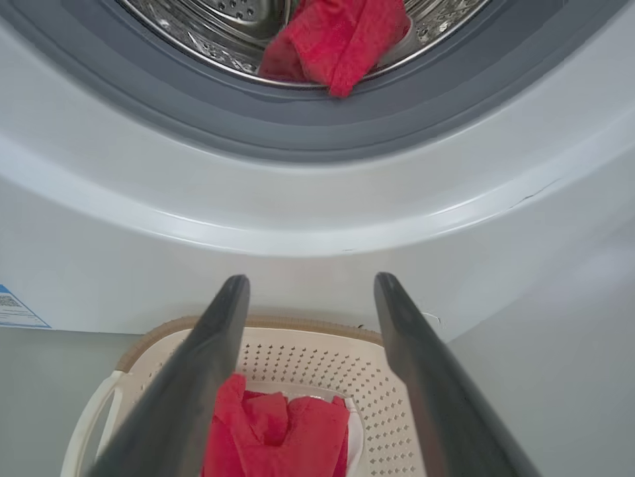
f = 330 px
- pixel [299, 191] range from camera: 23.8 cm
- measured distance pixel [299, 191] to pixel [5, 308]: 34.9 cm
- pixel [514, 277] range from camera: 32.6 cm
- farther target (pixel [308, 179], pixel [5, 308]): Pixel [5, 308]
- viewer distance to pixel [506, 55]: 17.8 cm
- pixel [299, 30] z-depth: 21.8 cm
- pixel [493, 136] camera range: 20.7 cm
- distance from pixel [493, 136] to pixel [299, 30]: 14.9 cm
